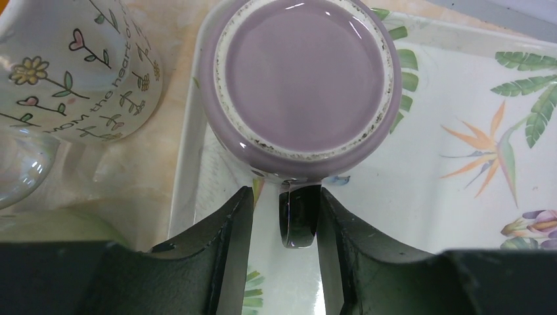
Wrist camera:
**Could you check if the spot at (289, 199) is closer to the camera than 200 mm? Write 1 for yes and 0 for no.**
1

**What's the distance from my viewpoint to the spot at (512, 69)? Use millimeters.**
219 mm

**Tell me the distance between the spot at (226, 65) and the spot at (132, 63). Use millimeters.**
63 mm

**From this vantage point, how far off is the spot at (64, 215)? Use millimeters.**
156 mm

**How distant is the spot at (429, 81) from the spot at (64, 215)? Use millimeters.**
254 mm

